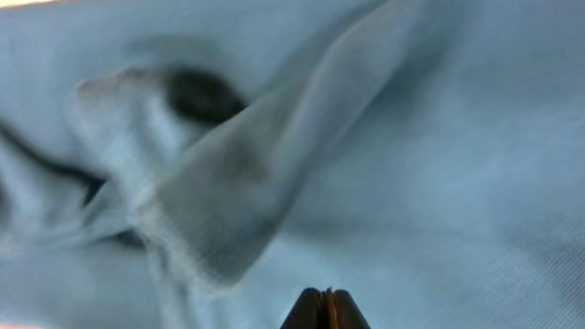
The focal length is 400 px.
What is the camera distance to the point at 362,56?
15.5 cm

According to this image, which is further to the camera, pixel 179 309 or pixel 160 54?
pixel 179 309

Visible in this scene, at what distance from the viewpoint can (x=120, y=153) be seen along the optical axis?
210 millimetres

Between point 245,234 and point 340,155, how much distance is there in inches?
2.25

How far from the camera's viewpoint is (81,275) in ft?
0.795

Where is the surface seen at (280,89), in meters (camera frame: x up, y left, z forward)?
(0.034, 0.005, 0.180)

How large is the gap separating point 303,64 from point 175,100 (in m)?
0.067

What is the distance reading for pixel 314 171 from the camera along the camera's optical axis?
179 millimetres

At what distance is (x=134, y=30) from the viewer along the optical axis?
20.4 centimetres

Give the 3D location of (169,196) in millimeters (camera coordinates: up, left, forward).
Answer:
(-14, 53, 180)

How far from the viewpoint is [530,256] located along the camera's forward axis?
0.523 ft

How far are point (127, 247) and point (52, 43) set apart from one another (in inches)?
4.69

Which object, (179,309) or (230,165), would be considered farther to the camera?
(179,309)

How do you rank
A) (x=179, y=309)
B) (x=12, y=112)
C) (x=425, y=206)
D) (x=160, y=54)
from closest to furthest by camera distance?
(x=425, y=206), (x=160, y=54), (x=179, y=309), (x=12, y=112)

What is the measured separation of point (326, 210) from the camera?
7.18 inches

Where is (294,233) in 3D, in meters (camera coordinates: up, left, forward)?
(-0.033, -0.002, 0.190)

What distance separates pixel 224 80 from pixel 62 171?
118 millimetres

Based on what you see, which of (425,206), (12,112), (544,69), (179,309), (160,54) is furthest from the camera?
(12,112)

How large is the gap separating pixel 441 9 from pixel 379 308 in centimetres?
13.2

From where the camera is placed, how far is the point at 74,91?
0.229 meters

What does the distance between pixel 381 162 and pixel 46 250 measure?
204mm

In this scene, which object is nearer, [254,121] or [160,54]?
[254,121]

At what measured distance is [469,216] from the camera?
164 millimetres
